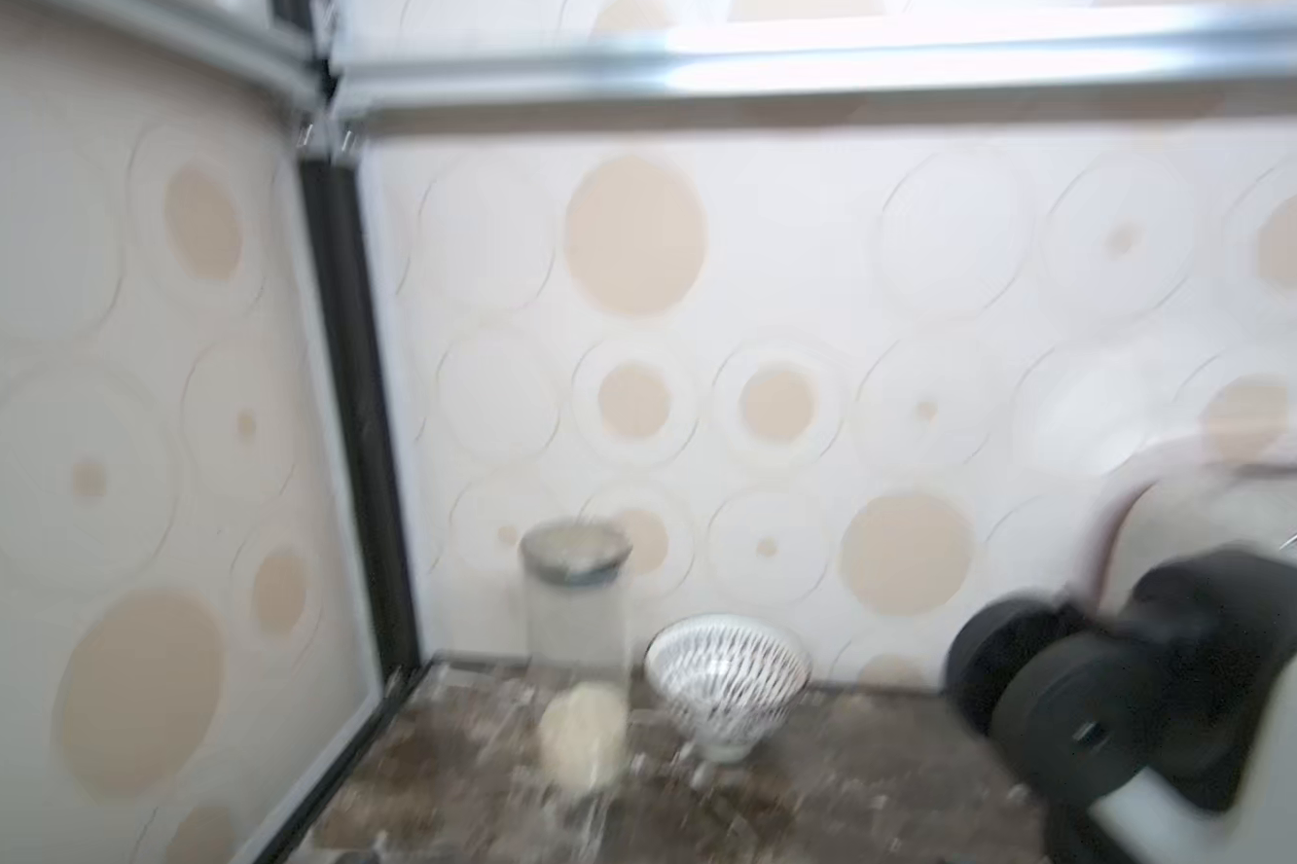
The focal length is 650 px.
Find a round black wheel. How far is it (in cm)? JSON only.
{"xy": [1076, 710], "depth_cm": 21.0}
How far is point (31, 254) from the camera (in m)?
0.289
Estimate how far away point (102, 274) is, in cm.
32.3
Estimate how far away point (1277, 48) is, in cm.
37.8
